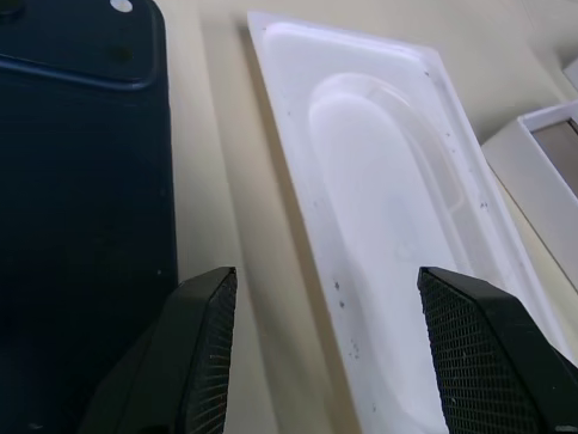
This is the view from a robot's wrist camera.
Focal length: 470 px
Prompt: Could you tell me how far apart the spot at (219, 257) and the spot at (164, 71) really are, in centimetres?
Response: The distance separating the spot at (219, 257) and the spot at (164, 71) is roughly 6.0 cm.

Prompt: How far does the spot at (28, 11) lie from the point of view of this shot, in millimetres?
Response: Seen from the camera, the spot at (28, 11) lies at a depth of 128 mm.

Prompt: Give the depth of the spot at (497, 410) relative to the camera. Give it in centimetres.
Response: The spot at (497, 410) has a depth from the camera of 6.6 cm.

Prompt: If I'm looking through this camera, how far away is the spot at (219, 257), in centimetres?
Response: Seen from the camera, the spot at (219, 257) lies at a depth of 12.9 cm.

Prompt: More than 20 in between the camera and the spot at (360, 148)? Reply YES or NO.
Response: NO

